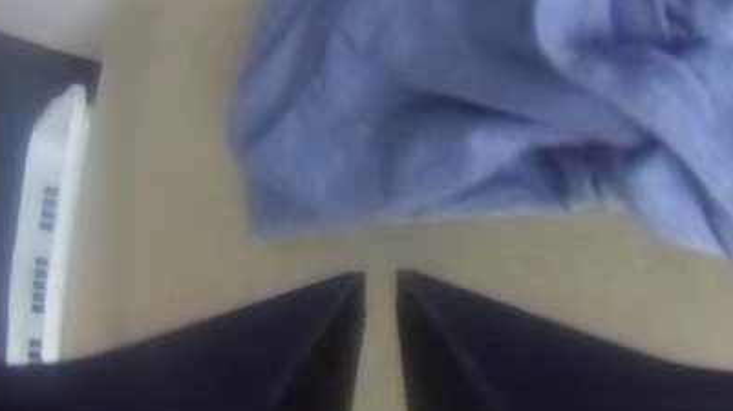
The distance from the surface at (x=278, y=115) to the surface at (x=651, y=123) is 0.201 meters.
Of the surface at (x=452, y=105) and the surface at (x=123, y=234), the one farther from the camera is the surface at (x=123, y=234).
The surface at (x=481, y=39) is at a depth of 0.224 meters.
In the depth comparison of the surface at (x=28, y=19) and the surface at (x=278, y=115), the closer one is the surface at (x=278, y=115).
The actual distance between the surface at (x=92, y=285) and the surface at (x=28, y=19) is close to 0.991 meters.
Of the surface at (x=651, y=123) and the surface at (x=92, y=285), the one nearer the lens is the surface at (x=651, y=123).
